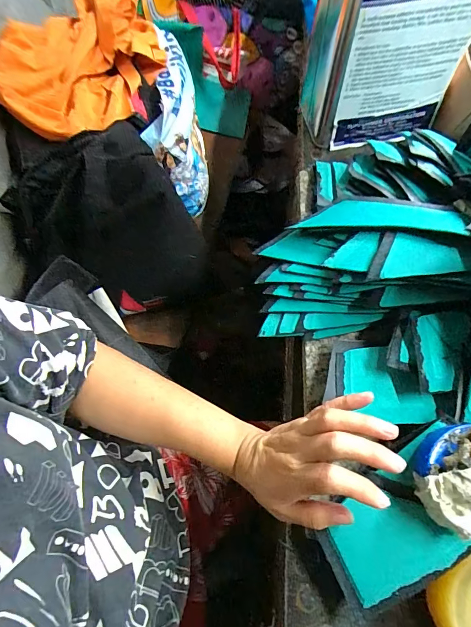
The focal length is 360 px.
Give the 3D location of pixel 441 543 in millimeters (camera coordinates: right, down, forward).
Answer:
(150, 168, 239)

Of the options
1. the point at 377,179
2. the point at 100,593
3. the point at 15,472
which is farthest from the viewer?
the point at 377,179

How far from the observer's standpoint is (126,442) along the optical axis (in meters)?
0.436

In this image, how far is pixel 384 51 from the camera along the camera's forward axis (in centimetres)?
40.5

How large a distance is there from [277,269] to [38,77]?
51.1 cm

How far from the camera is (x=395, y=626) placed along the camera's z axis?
0.263 m

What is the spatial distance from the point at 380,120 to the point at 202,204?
360mm

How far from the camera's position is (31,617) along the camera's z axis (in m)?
0.196

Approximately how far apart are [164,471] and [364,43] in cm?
52.8

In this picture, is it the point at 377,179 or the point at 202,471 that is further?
the point at 202,471

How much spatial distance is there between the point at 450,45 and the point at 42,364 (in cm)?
52.6

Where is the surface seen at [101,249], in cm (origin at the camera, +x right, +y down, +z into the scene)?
(-20.2, -9.3, 55.2)

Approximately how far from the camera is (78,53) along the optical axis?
625mm

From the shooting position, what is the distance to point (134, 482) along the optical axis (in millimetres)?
382

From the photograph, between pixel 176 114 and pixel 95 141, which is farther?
pixel 176 114

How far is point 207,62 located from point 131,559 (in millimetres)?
1033

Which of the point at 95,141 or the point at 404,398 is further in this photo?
the point at 95,141

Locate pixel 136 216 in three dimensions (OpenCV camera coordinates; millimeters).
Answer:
(-143, -136, 532)

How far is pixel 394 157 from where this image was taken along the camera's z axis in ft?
1.320

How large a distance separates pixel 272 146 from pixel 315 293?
55.20 inches

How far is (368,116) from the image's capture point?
467 millimetres

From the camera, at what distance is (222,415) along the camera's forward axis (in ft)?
1.136

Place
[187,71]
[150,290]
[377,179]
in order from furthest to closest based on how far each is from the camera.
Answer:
[187,71]
[150,290]
[377,179]
